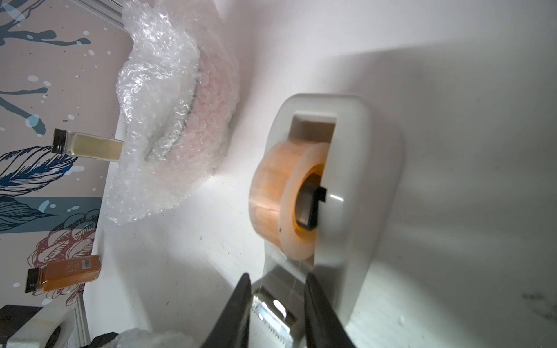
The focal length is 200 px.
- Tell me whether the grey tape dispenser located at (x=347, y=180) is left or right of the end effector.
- right
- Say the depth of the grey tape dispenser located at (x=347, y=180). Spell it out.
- three inches
